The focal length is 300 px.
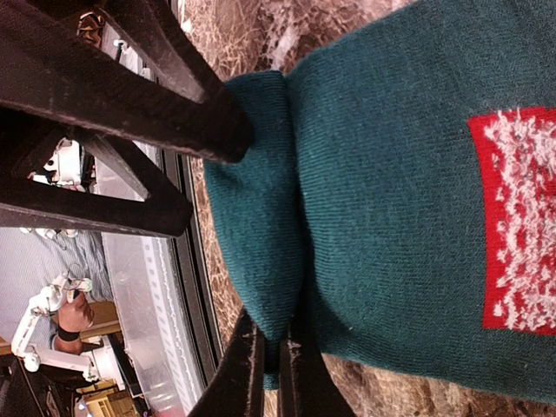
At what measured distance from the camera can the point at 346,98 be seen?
0.065 metres

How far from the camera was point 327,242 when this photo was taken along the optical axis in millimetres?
72

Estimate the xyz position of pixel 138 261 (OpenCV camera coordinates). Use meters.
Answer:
(-0.132, 0.052, 0.277)

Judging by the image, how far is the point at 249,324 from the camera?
6.5 centimetres

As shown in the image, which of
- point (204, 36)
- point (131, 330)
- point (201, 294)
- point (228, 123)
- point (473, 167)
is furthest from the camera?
point (131, 330)

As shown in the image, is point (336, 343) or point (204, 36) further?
point (204, 36)

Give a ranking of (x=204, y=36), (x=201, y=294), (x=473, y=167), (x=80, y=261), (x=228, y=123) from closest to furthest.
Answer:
(x=473, y=167) < (x=228, y=123) < (x=204, y=36) < (x=201, y=294) < (x=80, y=261)

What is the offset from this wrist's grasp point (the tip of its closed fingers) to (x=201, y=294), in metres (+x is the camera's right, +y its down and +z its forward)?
(-0.041, 0.020, 0.087)

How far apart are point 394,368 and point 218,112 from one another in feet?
0.249

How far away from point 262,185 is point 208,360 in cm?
14.7

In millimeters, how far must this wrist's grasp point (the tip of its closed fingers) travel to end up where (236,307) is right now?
58

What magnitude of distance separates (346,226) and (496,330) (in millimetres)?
42

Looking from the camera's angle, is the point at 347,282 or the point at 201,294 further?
the point at 201,294

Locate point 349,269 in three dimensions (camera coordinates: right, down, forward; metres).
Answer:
(0.019, 0.015, 0.069)

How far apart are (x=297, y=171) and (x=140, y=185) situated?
5.1 cm

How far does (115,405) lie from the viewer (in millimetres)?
2706

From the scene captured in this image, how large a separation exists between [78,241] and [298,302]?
3.084 feet

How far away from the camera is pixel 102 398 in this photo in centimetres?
264.9

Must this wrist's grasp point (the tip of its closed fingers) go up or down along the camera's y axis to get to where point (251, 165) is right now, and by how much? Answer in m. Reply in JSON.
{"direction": "up", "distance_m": 0.041}

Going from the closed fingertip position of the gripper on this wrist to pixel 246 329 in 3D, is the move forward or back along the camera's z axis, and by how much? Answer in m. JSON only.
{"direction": "back", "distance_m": 0.018}

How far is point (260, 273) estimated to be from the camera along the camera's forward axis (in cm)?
7.3

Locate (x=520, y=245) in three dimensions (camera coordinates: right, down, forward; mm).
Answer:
(45, 7, 40)

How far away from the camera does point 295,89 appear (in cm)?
7.4

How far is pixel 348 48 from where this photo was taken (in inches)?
2.46

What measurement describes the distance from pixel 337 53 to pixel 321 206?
38 mm

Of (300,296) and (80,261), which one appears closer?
(300,296)

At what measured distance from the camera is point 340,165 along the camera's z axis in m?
0.067
